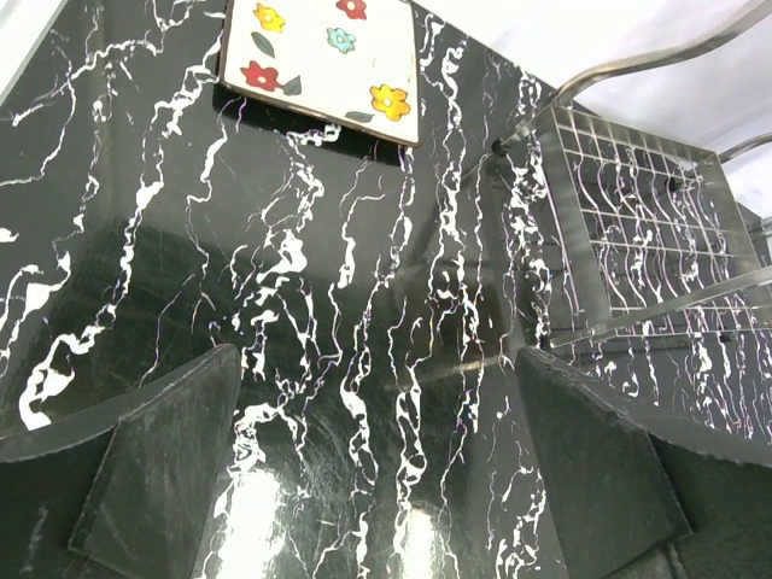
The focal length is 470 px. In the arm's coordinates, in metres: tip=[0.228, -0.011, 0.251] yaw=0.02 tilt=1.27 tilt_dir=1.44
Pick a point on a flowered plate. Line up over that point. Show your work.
Flowered plate: pixel (328, 59)
Going straight down, the gripper lands at: (236, 423)
Error right in the image ≈ 0.045 m
Error up in the image ≈ 0.374 m
Image right, in the arm's axes = (cos(yaw), sin(yaw)) = (cos(0.02), sin(0.02)) = (1.000, 0.020)
Image up, in the arm's axes = (-sin(yaw), cos(yaw)) = (-0.020, 1.000)
Move = error right * image right + error up * image up = 0.045 * (1.000, 0.020) + 0.374 * (-0.020, 1.000) = (0.038, 0.375) m
Goal = tip + move = (0.228, -0.011) + (0.038, 0.375) = (0.266, 0.364) m
Distance to move = sqrt(0.038^2 + 0.375^2) = 0.377 m
Lined up already (within 0.02 m)? 0.377 >= 0.02, so no
